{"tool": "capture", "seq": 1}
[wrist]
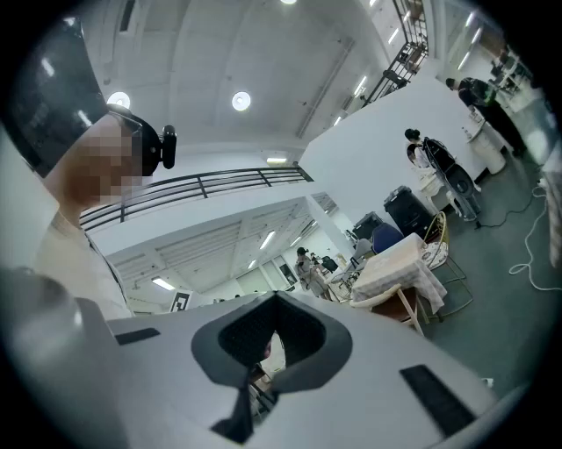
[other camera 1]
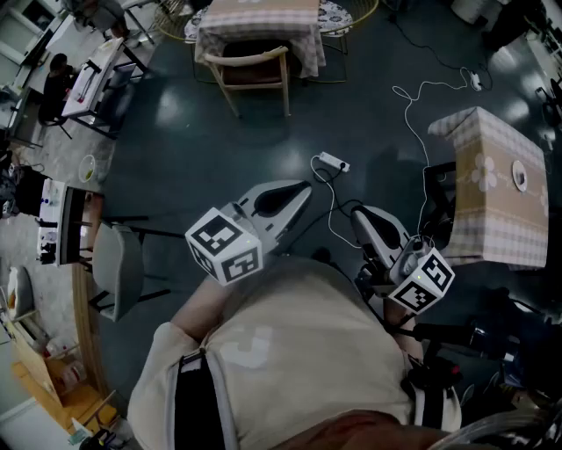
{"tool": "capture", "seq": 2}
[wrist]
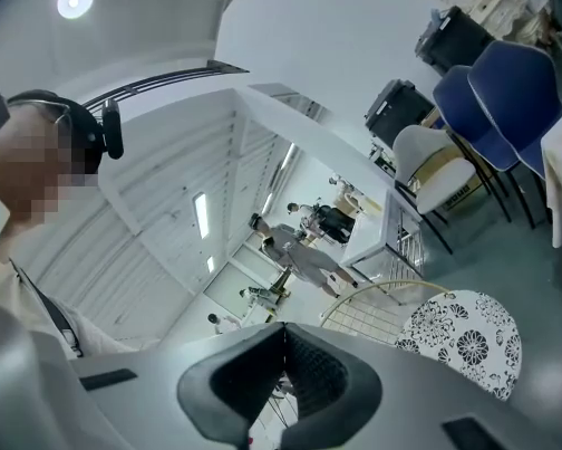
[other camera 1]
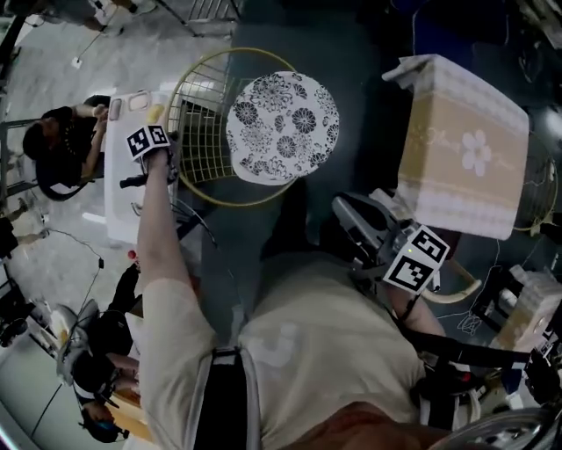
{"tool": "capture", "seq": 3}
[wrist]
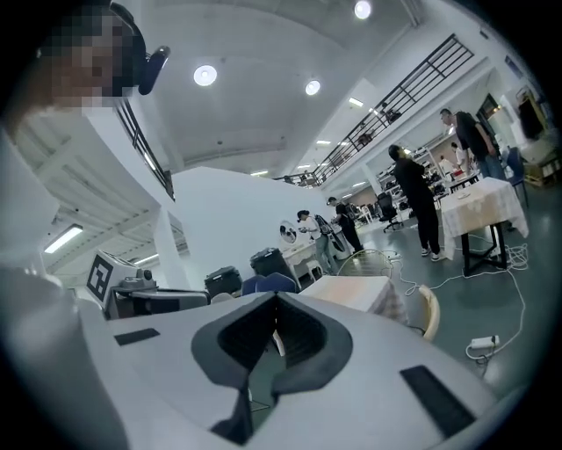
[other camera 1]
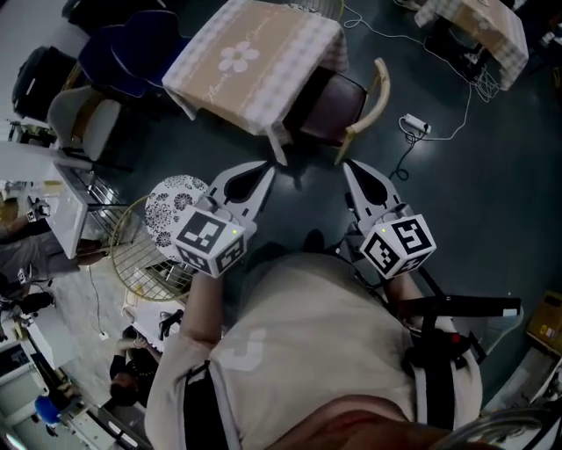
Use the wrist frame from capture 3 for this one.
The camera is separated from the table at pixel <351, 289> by 0.72 m.
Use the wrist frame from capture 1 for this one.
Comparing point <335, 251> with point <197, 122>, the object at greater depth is point <335, 251>.
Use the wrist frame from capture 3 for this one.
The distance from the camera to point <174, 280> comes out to 1.52 m.
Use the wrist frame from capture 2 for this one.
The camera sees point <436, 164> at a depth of 0.92 m.
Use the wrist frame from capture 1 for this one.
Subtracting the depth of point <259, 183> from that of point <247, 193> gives -0.51 m.
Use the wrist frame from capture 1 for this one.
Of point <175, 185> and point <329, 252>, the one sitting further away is point <329, 252>.
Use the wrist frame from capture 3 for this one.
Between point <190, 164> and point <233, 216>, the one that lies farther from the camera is point <190, 164>.
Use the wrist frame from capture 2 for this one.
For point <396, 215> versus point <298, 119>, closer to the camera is point <396, 215>.
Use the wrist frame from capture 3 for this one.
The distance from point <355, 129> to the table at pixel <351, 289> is 5.44 m.
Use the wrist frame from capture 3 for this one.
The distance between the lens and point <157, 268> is 2.97 m.
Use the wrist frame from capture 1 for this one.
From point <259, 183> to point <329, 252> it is 4.21 m.
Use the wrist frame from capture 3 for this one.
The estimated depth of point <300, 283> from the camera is 2.75 m.
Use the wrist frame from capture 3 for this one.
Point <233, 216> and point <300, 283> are 2.03 m apart.
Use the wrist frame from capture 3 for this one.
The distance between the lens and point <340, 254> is 3.28 m.
